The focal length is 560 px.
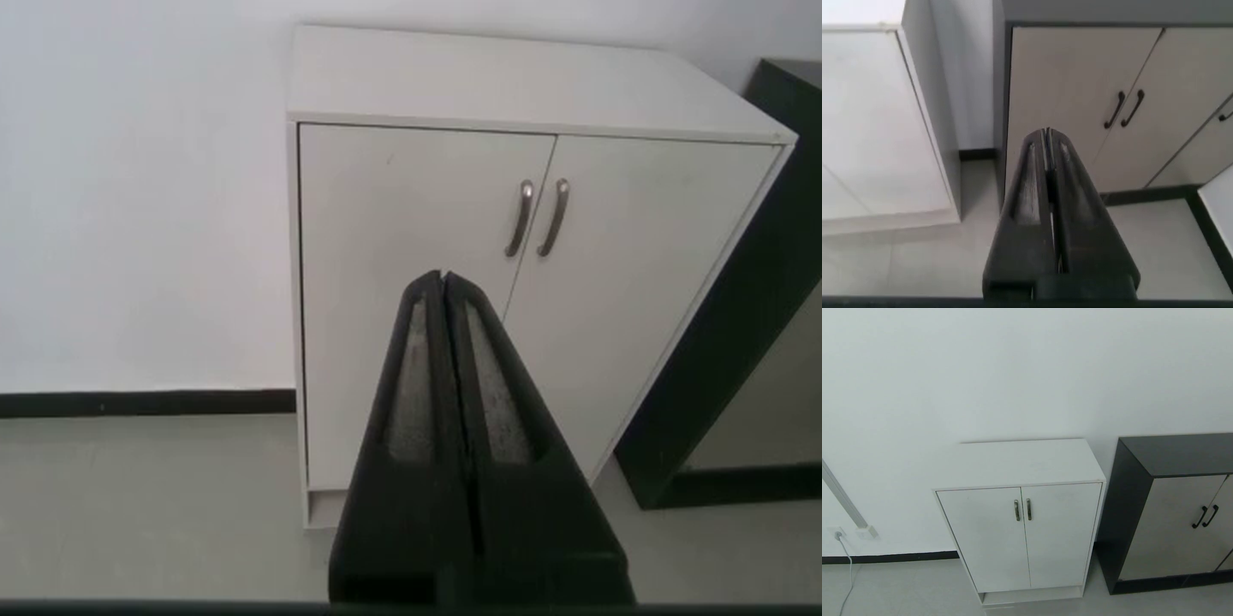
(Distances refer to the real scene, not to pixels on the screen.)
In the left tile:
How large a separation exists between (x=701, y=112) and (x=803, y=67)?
29.0 cm

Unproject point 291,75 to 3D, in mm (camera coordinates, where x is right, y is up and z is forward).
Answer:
(-102, 199, 480)

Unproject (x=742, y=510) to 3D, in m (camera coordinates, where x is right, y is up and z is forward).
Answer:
(0.583, -0.357, 0.994)

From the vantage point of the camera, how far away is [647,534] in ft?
3.10

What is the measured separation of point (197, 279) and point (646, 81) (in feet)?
2.08

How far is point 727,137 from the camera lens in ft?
1.65

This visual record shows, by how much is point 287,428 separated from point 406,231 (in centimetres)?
60.9

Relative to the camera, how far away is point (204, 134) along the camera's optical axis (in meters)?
0.68

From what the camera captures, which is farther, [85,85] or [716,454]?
[716,454]

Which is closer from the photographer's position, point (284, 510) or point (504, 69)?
point (504, 69)

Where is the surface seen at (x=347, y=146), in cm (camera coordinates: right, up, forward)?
(-5.0, 12.6, 43.9)

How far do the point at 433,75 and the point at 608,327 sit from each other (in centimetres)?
33.3

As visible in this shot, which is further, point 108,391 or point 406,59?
point 108,391

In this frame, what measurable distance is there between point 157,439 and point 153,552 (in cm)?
19.8

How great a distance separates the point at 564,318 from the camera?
24.35 inches

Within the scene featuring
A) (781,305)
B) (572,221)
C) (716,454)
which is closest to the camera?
(572,221)

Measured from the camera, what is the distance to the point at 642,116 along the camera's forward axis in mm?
504

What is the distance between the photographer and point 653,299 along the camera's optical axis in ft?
2.04

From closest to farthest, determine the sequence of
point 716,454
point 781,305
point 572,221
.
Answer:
point 572,221, point 781,305, point 716,454

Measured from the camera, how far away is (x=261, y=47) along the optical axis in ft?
2.06

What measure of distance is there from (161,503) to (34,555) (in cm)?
18.2

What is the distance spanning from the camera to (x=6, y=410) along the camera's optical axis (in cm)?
93.9

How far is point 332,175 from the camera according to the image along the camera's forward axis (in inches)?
17.85
